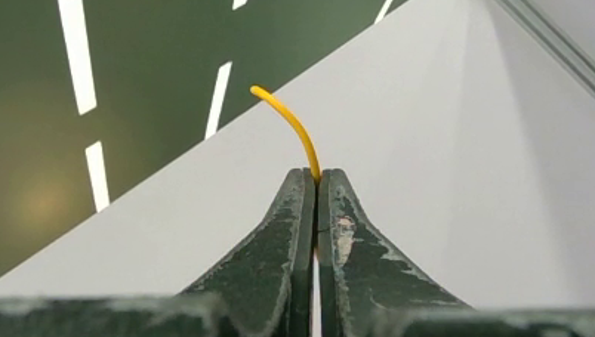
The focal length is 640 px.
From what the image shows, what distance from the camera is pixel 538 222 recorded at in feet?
2.832

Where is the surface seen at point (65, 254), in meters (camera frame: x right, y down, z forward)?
(-0.253, 0.093, 0.724)

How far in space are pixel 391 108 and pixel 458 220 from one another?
0.575 ft

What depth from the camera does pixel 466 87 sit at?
0.916 meters

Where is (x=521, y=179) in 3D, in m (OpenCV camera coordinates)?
(0.312, 0.015, 0.882)

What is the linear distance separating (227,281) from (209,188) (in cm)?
70.3

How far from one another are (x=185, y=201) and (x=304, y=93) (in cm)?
21.6

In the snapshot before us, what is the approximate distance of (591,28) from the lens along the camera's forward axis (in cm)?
91.9

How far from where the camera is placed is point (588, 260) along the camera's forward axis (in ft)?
2.817

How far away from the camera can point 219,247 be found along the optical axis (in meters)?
0.762

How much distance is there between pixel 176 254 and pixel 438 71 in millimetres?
449

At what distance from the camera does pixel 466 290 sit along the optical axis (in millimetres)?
810

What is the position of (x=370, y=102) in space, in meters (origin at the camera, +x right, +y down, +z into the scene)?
(0.101, -0.092, 0.874)

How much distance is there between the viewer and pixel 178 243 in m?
0.754

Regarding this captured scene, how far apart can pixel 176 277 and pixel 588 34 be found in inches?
26.96

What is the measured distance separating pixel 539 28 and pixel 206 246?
1.999 feet

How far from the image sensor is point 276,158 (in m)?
0.815

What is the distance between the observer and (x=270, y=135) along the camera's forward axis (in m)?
0.826
